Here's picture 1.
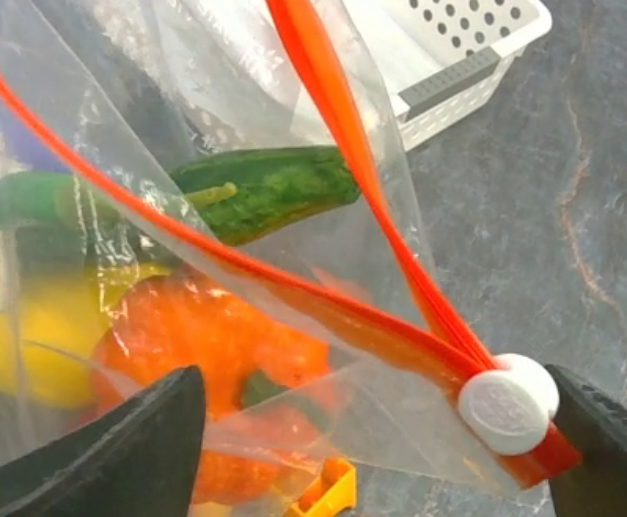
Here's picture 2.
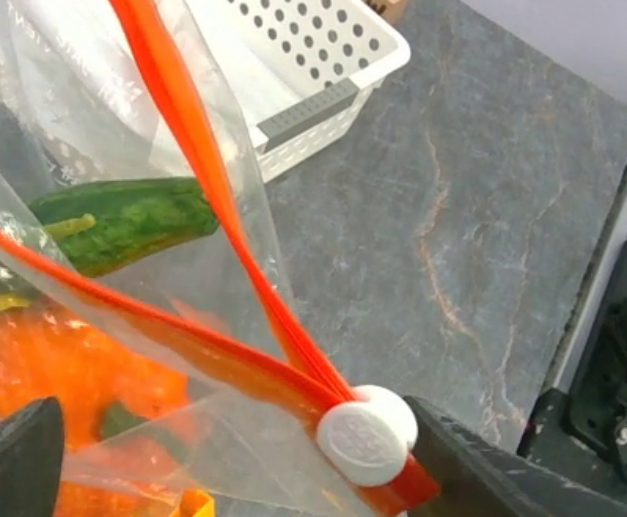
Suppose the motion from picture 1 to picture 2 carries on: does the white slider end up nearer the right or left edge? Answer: left
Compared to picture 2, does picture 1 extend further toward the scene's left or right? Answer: left
